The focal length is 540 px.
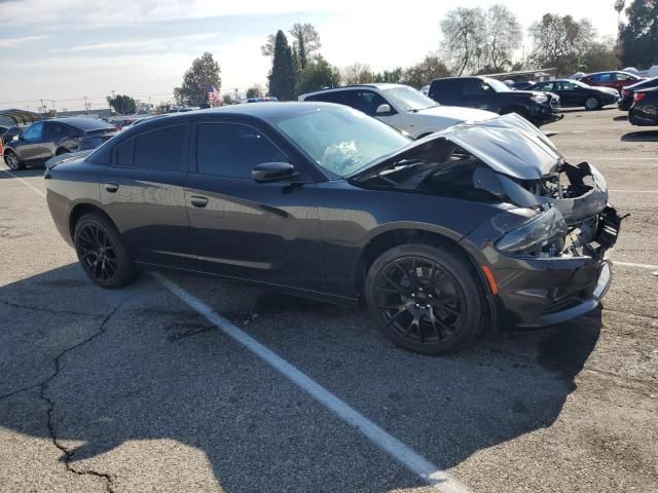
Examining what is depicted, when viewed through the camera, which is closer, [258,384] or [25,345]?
[258,384]

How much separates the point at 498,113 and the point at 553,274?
14345 millimetres

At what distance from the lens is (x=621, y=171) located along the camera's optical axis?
934cm

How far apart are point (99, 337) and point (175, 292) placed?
38.9 inches

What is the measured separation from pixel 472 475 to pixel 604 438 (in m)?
0.73

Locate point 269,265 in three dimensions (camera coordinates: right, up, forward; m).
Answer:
(-0.45, -0.15, 4.14)

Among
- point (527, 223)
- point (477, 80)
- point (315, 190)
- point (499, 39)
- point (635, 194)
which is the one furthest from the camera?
point (499, 39)

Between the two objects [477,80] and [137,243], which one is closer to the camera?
[137,243]

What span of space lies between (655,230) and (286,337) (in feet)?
14.3

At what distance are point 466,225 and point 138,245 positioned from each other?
3110 millimetres

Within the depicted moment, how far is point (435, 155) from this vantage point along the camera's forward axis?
372 cm

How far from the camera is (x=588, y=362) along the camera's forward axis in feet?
11.1

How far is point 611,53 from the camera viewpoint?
61.8 m

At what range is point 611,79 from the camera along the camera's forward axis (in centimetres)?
3084

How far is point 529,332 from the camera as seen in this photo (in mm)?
3826

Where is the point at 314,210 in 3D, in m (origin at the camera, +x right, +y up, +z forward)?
(-0.10, 0.26, 3.80)

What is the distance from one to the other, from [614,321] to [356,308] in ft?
6.05

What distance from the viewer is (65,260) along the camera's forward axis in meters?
6.56

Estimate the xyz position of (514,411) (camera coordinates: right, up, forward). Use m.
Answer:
(1.01, -0.90, 2.95)

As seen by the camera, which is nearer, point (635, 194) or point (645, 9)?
point (635, 194)

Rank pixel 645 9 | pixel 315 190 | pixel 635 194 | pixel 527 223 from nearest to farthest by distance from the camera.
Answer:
pixel 527 223
pixel 315 190
pixel 635 194
pixel 645 9

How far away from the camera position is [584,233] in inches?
149

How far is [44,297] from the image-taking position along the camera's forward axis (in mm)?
5359
